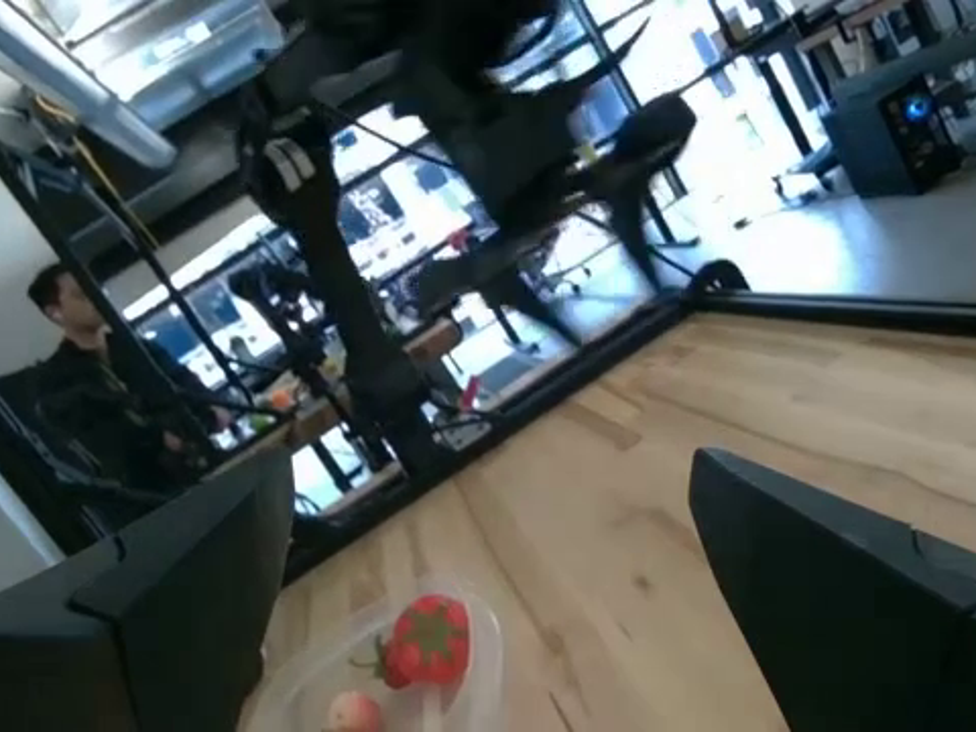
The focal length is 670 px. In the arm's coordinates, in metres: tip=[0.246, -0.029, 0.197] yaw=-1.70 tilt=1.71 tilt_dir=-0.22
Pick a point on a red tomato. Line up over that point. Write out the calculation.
Red tomato: pixel (425, 651)
Spot straight below the gripper: below the image
Offset right in the image ≈ -0.133 m
Offset up in the image ≈ 0.260 m
Image right, in the arm's axes = (cos(yaw), sin(yaw)) = (cos(-1.70), sin(-1.70)) = (-0.129, -0.992)
Image up, in the arm's axes = (-sin(yaw), cos(yaw)) = (0.992, -0.129)
Move = offset right × image right + offset up × image up = -0.133 × (-0.129, -0.992) + 0.260 × (0.992, -0.129) = (0.275, 0.098) m
New position = tip + move = (0.246, -0.029) + (0.275, 0.098) = (0.521, 0.069) m
Length of the move = √(0.275² + 0.098²) = 0.292 m
Lined up before the move (within 0.02 m)? 0.292 ≥ 0.02, so no
